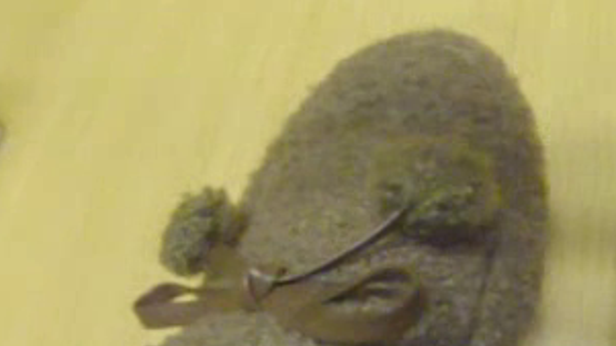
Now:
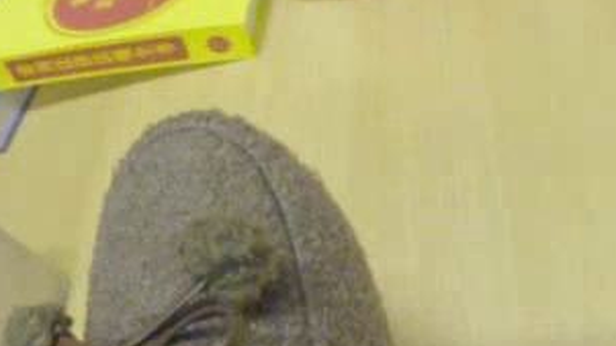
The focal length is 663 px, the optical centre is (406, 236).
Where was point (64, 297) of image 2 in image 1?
out of view
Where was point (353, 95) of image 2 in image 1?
out of view
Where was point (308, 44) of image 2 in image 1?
out of view
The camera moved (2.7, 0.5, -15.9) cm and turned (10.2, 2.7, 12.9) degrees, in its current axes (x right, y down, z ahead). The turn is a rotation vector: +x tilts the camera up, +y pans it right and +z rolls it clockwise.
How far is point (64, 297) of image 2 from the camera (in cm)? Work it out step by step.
Same point in image 1: out of view, so can't triangulate
Depth ≈ 39.3 cm
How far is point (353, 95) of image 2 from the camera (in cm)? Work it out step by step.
Same point in image 1: out of view, so can't triangulate
Depth ≈ 45.7 cm
